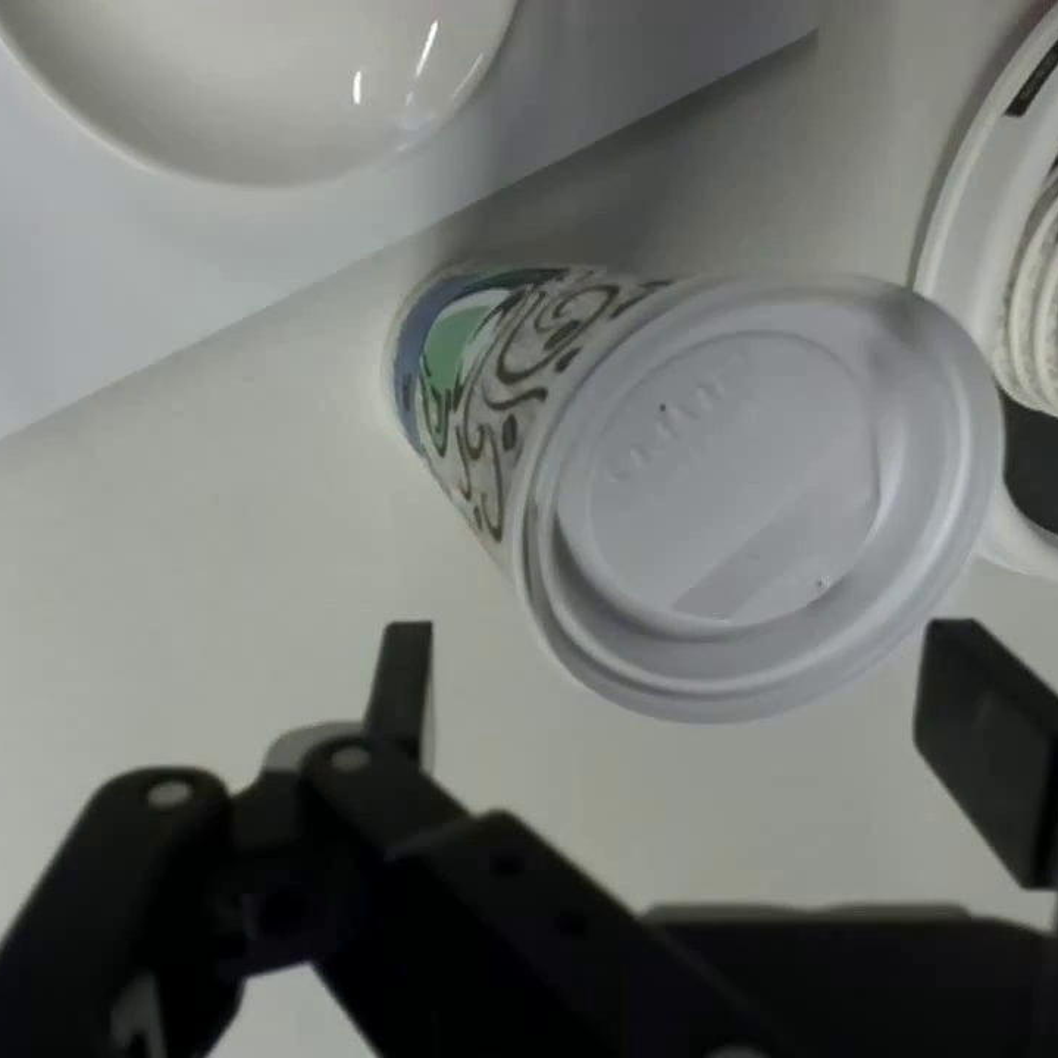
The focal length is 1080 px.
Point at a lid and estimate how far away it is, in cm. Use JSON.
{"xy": [767, 468], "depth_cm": 20.2}
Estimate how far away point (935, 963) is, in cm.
9.1
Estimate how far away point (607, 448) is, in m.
0.189
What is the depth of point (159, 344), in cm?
26.1
